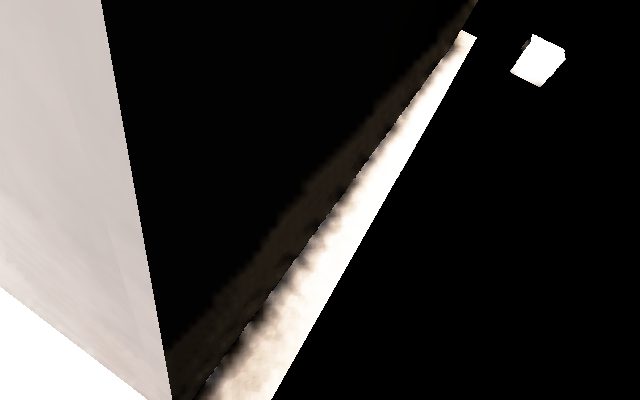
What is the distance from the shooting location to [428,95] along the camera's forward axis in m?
2.470

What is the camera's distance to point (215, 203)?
32.5 cm

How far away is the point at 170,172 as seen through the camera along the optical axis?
230mm

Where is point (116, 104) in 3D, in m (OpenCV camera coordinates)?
(-0.098, -0.046, 0.162)

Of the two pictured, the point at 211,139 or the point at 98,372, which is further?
the point at 98,372

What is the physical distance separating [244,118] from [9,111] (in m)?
0.155

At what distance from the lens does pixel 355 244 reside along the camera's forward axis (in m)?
1.385

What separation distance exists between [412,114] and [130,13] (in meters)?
2.243

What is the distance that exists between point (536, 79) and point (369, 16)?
3.579 m

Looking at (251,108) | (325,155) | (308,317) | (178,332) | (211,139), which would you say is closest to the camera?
(211,139)

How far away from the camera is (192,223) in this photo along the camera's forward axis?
304 mm

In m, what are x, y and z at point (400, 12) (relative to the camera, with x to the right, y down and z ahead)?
(0.139, -0.323, 0.580)

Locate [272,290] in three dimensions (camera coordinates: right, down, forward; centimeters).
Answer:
(-16.3, 31.0, 115.4)

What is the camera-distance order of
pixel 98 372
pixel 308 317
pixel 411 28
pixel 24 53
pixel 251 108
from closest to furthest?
pixel 24 53 → pixel 251 108 → pixel 411 28 → pixel 98 372 → pixel 308 317

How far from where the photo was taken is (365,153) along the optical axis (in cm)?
145.3

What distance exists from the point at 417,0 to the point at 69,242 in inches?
27.20

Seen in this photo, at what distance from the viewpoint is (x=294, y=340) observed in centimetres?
106.7

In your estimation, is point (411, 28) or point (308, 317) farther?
point (308, 317)

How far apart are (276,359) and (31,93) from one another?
0.985 meters

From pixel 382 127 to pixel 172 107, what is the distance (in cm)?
137.7

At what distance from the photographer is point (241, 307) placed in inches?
30.98

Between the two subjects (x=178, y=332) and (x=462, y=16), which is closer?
(x=178, y=332)

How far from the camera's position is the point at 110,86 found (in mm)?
156
